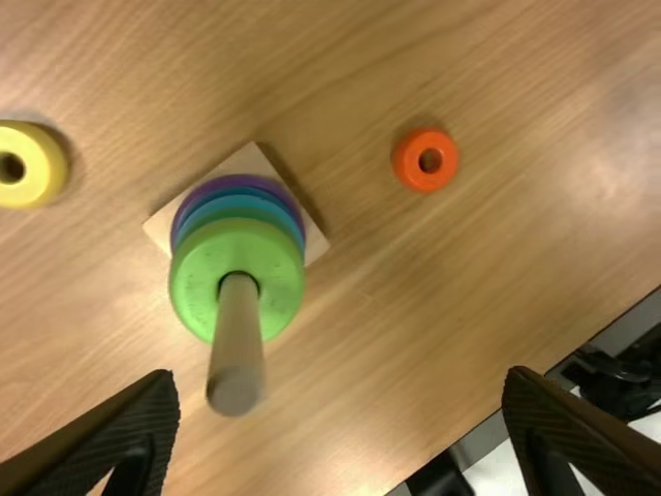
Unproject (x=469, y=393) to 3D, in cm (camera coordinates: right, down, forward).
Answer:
(11.6, 12.7, 34.5)

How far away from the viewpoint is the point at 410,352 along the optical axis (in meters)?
0.323

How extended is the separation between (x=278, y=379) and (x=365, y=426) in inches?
3.43

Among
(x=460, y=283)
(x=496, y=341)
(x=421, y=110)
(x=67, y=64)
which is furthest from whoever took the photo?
(x=496, y=341)

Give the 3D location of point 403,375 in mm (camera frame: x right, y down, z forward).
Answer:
(56, 105, 327)

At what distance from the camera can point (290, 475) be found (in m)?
0.328

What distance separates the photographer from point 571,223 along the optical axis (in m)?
0.325

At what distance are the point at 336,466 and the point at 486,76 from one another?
325 mm

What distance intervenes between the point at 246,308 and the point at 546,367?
1.069 ft

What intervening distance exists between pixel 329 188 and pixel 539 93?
169 mm

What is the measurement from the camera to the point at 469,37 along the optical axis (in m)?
0.270

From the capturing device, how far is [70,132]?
0.234m

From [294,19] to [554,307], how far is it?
30.1 cm

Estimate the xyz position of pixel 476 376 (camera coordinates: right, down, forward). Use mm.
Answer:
(122, 112, 343)

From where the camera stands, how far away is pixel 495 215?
30.8 centimetres

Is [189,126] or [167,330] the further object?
[167,330]

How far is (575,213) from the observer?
0.323 metres

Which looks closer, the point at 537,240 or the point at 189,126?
the point at 189,126

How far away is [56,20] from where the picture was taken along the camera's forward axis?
0.219 m

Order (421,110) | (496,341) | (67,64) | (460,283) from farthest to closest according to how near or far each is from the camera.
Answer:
(496,341)
(460,283)
(421,110)
(67,64)

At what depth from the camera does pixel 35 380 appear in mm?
267

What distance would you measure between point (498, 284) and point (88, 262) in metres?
0.298

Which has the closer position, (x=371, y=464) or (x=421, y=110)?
(x=421, y=110)
